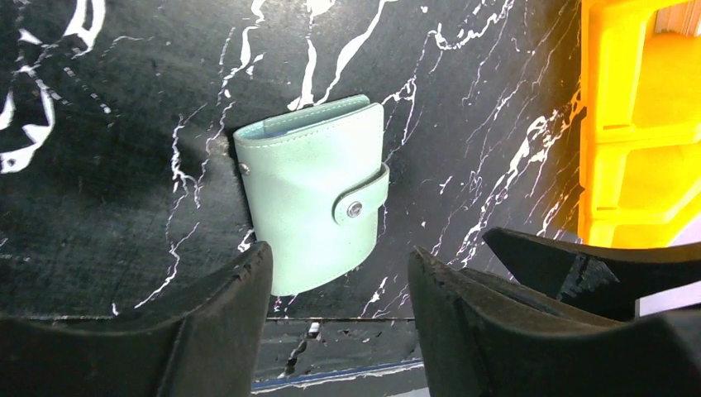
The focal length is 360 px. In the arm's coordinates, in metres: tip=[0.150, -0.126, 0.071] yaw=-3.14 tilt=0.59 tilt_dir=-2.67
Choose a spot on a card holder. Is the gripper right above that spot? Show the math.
Card holder: pixel (315, 173)
Going straight down, the gripper lands at: (297, 197)
Offset right in the picture: about 0.010 m
Offset up in the picture: about 0.011 m
Picture right, in the arm's axes = (cos(yaw), sin(yaw)) = (cos(-3.14), sin(-3.14)) = (-1.000, -0.002)
Picture up, in the arm's axes = (-sin(yaw), cos(yaw)) = (0.002, -1.000)
Move = offset right * picture right + offset up * picture up = 0.010 * (-1.000, -0.002) + 0.011 * (0.002, -1.000) = (-0.010, -0.011) m
New position = tip + move = (0.150, -0.126) + (-0.010, -0.011) = (0.140, -0.137) m
Distance to move = sqrt((-0.010)^2 + (-0.011)^2) = 0.015 m
Lined up (within 0.02 m)? 0.015 < 0.02, so yes
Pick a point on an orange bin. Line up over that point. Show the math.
Orange bin: pixel (641, 142)
Going straight down, the gripper lands at: (297, 197)
Offset right in the picture: about 0.270 m
Offset up in the picture: about -0.019 m (as if seen from straight overhead; perspective puts the point's pixel above the landing spot)
Picture right, in the arm's axes = (cos(yaw), sin(yaw)) = (cos(-3.14), sin(-3.14)) = (-1.000, -0.002)
Picture up, in the arm's axes = (-sin(yaw), cos(yaw)) = (0.002, -1.000)
Move = offset right * picture right + offset up * picture up = 0.270 * (-1.000, -0.002) + (-0.019) * (0.002, -1.000) = (-0.270, 0.018) m
New position = tip + move = (0.150, -0.126) + (-0.270, 0.018) = (-0.120, -0.108) m
Distance to move = sqrt((-0.270)^2 + 0.018^2) = 0.271 m
Lined up already (within 0.02 m)? 0.271 >= 0.02, so no
